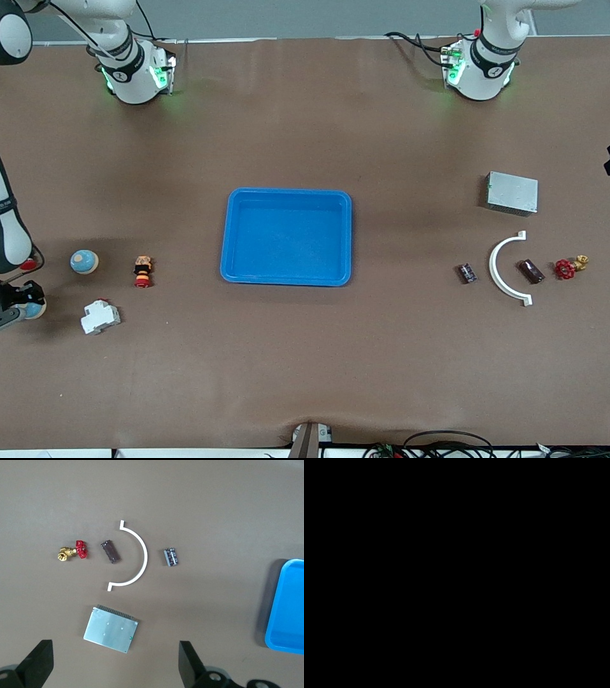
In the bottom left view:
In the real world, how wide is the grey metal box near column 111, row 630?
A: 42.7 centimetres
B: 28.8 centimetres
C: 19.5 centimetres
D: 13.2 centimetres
D: 13.2 centimetres

